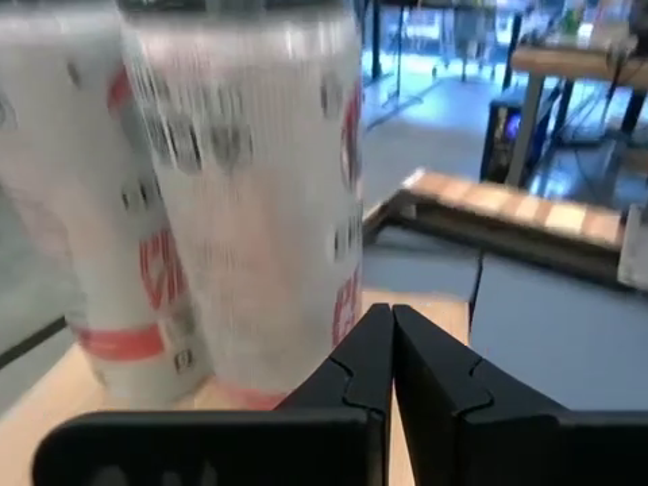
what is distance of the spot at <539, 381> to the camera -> Approximately 37.6 centimetres.
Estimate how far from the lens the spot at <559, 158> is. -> Approximately 246.7 centimetres.
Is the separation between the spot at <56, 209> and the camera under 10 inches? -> Yes.
